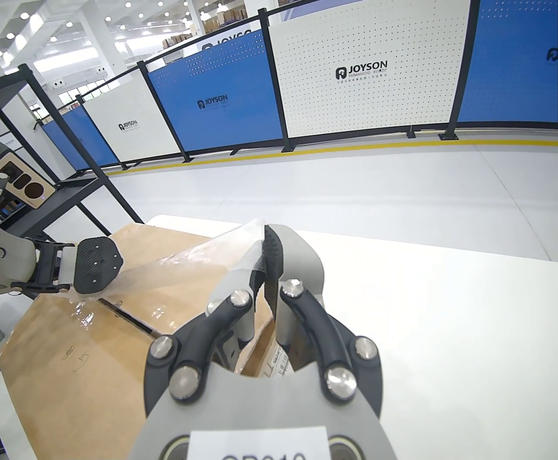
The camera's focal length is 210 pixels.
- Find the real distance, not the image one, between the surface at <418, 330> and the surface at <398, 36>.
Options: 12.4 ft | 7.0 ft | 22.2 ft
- 7.0 ft
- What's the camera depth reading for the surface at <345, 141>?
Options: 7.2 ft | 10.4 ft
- 7.2 ft
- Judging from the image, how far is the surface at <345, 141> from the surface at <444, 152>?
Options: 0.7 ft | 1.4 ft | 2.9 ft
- 2.9 ft
